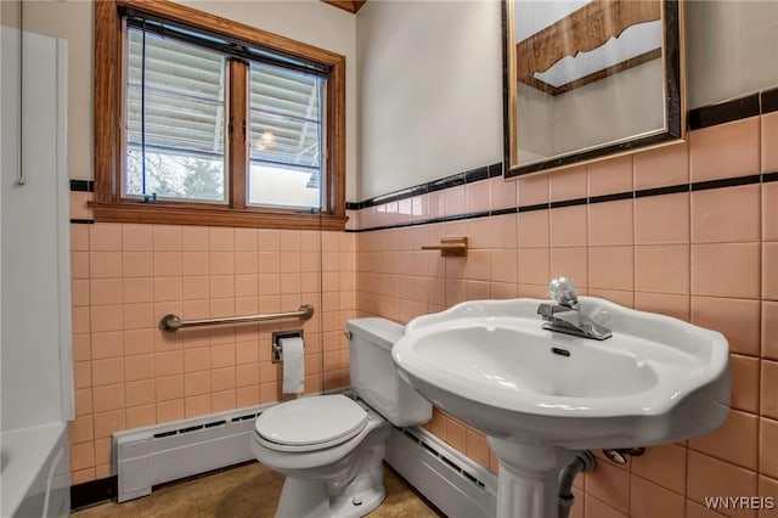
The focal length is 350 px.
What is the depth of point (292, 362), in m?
1.716
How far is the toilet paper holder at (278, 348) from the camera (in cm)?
177.7
